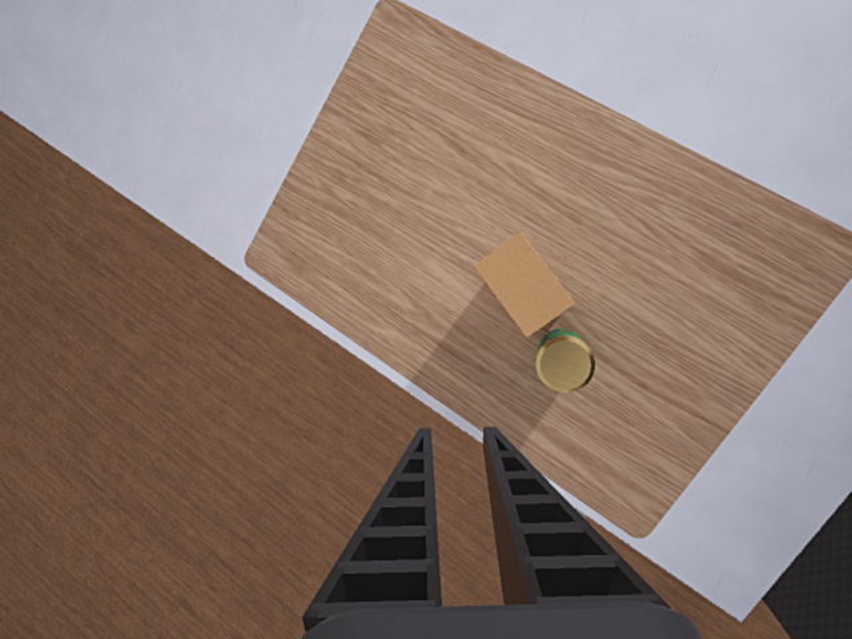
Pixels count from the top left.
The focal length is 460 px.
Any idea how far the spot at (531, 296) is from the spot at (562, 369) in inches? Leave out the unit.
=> 2.9
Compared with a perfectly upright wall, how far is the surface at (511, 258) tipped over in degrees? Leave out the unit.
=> 90
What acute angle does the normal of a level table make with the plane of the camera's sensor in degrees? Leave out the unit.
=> 75
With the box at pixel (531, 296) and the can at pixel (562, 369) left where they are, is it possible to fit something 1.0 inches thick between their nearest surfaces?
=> No
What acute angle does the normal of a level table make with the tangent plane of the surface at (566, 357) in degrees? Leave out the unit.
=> 90
